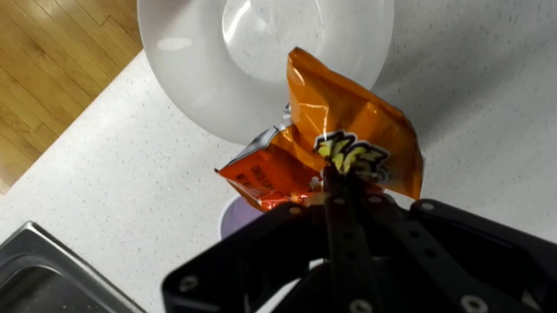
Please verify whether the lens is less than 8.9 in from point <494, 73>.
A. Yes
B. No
B
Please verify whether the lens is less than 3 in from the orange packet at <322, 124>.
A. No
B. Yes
A
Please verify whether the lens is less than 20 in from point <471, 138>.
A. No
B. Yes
B
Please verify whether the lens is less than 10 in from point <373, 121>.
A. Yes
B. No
A
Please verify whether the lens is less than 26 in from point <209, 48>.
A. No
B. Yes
B
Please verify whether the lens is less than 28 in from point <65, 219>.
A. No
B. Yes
B
